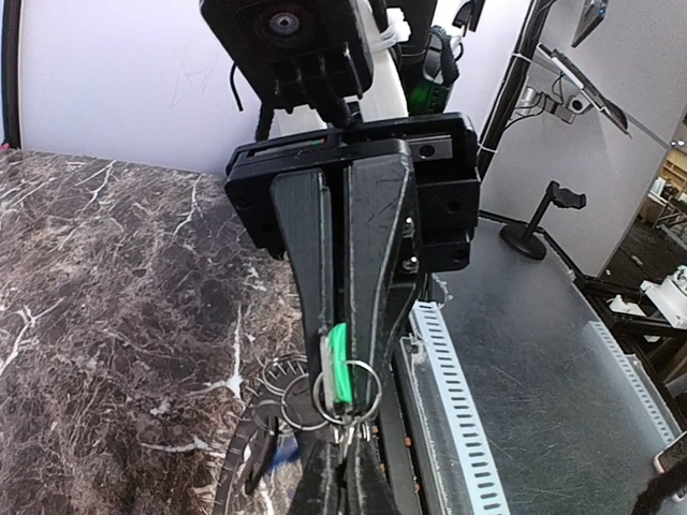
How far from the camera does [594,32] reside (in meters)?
0.677

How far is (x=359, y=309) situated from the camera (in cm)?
10.3

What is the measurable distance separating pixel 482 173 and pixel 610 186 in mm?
678

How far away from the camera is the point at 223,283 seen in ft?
1.320

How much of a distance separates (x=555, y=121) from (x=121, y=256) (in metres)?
1.047

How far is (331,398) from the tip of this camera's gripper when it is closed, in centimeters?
1.8

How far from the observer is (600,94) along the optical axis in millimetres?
506

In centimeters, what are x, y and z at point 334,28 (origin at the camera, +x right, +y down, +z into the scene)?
(0.0, -5.7, 7.9)

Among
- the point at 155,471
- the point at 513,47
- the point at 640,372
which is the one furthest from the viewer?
the point at 513,47

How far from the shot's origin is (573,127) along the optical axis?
85.8 centimetres

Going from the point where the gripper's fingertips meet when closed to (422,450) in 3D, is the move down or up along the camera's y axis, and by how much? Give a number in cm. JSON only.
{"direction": "down", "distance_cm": 11.4}

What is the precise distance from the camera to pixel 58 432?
208mm

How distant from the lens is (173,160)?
0.670 meters

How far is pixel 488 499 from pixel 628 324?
1.716ft

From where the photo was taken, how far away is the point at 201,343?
327 millimetres

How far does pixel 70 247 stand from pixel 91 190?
15.3cm

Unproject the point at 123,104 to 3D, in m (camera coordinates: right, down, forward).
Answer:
(-0.409, -0.300, 0.591)

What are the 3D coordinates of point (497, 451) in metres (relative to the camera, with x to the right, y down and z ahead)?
(0.157, 0.185, 0.299)

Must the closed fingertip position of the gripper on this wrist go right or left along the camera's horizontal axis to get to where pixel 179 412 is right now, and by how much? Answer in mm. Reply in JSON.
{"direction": "left", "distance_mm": 128}

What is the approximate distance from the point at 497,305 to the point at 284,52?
1.659ft

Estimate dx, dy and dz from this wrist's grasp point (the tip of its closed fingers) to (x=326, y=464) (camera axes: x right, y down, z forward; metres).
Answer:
(-0.004, -0.006, -0.015)

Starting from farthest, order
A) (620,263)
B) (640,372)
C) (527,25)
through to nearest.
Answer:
1. (620,263)
2. (527,25)
3. (640,372)

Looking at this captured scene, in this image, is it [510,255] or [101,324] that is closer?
[101,324]

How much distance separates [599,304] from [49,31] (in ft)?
4.010

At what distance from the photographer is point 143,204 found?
487 mm

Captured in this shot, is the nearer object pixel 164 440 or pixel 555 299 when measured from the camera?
pixel 164 440

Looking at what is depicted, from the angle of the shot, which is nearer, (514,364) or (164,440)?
(164,440)
